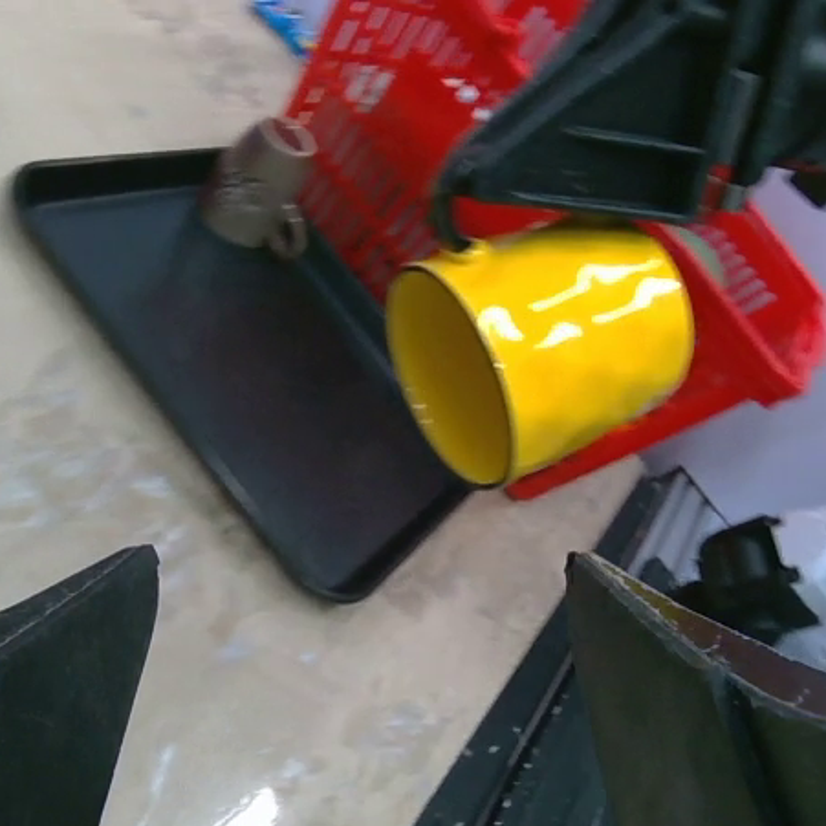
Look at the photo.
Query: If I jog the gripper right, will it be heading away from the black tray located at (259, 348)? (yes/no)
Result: Yes.
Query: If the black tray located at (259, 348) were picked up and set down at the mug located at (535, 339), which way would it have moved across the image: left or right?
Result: Right.
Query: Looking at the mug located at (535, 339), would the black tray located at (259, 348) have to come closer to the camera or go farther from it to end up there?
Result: Closer.
